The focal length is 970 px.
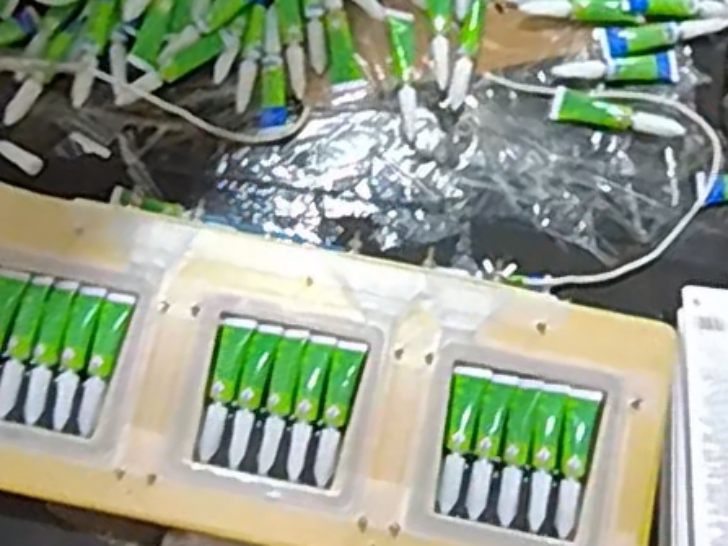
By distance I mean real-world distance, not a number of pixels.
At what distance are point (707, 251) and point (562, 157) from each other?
10.6 cm

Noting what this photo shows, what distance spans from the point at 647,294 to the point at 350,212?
0.189 metres

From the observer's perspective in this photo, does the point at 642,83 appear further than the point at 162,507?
Yes

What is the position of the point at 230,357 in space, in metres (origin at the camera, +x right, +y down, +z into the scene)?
(-0.075, 0.048, 0.546)

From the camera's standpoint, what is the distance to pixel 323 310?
21.68 inches

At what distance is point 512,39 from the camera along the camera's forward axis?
0.627 m

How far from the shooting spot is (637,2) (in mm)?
631

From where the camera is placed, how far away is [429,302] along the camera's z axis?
551 millimetres

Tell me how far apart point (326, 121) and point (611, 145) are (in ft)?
0.593

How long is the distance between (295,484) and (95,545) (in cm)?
12.7

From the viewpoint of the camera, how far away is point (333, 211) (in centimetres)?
61.2

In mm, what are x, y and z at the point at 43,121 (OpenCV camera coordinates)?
(-202, -95, 619)

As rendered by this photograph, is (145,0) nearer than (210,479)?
No

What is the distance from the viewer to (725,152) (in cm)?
61.6

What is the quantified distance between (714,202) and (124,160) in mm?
369

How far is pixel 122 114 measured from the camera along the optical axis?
0.620m

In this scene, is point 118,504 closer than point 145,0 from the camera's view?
Yes

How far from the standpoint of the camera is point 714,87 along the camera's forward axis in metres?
0.626

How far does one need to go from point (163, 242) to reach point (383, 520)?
204 mm

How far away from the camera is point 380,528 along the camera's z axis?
1.703 feet

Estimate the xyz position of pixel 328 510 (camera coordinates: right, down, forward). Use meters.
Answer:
(-0.020, 0.130, 0.524)
